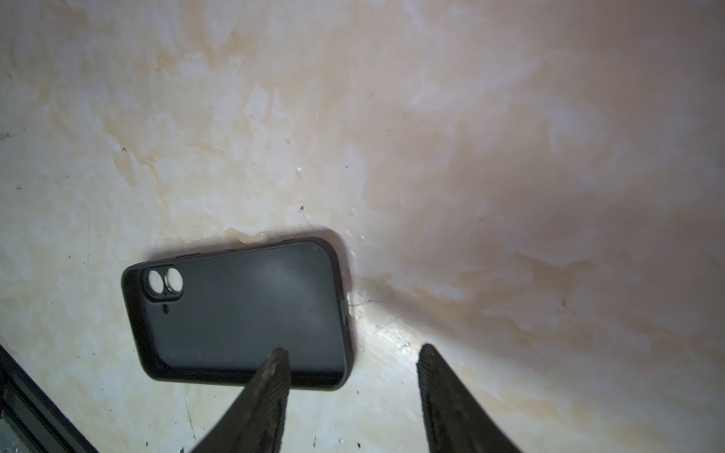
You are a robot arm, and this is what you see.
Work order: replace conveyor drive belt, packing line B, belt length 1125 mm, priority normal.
pixel 618,359 or the black phone case @ 238,310 nearer to camera
pixel 618,359

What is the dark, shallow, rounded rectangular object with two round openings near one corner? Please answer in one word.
Case

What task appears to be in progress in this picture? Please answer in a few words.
Picking up a phone case

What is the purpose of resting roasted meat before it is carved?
To help it retain its juices

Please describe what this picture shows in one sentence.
An empty black phone case lies on a mottled beige surface, with two dark gripper fingers visible at the lower edge of the picture.

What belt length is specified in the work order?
1125 mm

